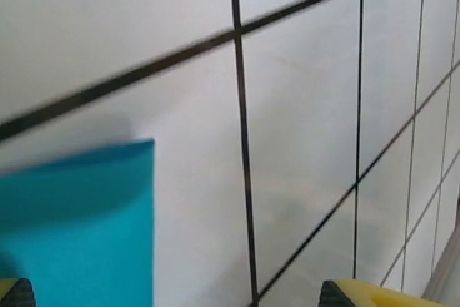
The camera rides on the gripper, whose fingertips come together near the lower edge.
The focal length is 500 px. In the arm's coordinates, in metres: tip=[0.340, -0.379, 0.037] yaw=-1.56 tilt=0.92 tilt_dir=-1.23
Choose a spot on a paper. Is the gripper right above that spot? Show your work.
Paper: at (59, 218)
Going straight down, the gripper lands at: (92, 264)
Offset right in the picture: about -0.008 m
Offset up in the picture: about 0.013 m
Picture right, in the arm's axes = (cos(yaw), sin(yaw)) = (cos(-1.56), sin(-1.56)) = (0.011, -1.000)
Picture up, in the arm's axes = (-sin(yaw), cos(yaw)) = (1.000, 0.011)
Move = offset right * picture right + offset up * picture up = -0.008 * (0.011, -1.000) + 0.013 * (1.000, 0.011) = (0.013, 0.008) m
Goal = tip + move = (0.340, -0.379) + (0.013, 0.008) = (0.353, -0.371) m
Length of the move = sqrt(0.013^2 + 0.008^2) = 0.015 m
Lined up (within 0.02 m)? 0.015 < 0.02, so yes
